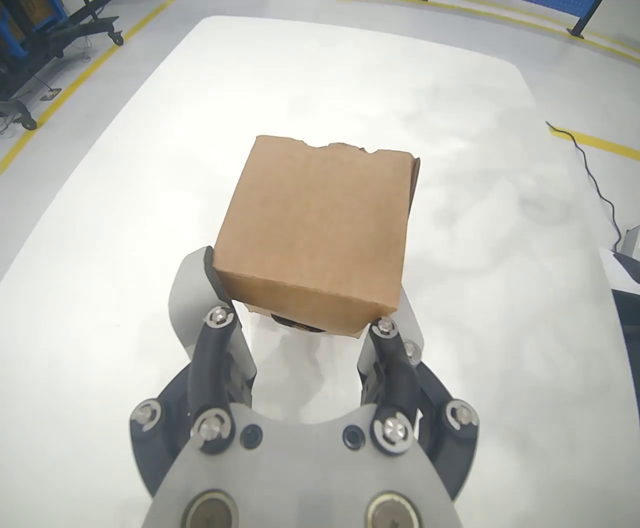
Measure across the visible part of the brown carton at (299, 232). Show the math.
Real size ≈ 8.0 cm
Opposite edges: (223, 221), (404, 248)
Apparent size = sqrt((404 - 223)^2 + (248 - 221)^2) = 183 px
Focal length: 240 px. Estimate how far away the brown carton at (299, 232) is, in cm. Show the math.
Distance = focal length * real size / apparent size = 240 * 8.0 / 183 = 10.5 cm
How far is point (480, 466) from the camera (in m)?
0.16
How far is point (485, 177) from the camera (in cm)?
27.0
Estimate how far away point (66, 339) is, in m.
0.18
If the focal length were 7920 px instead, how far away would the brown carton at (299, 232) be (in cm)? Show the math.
Distance = focal length * real size / apparent size = 7920 * 8.0 / 183 = 346.2 cm
